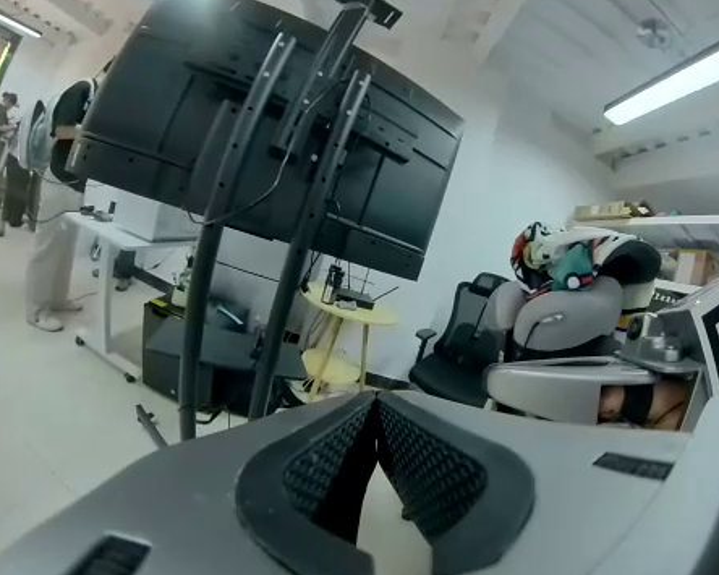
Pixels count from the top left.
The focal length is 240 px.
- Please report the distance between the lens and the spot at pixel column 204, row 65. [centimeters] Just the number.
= 40.7
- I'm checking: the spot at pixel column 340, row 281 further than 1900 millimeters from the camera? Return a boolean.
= false
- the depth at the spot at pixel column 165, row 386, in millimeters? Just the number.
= 1056
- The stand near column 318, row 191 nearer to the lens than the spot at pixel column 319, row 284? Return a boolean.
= true
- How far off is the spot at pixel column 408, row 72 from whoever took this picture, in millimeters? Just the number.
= 1445
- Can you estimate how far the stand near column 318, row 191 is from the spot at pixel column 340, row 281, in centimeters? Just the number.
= 70.0
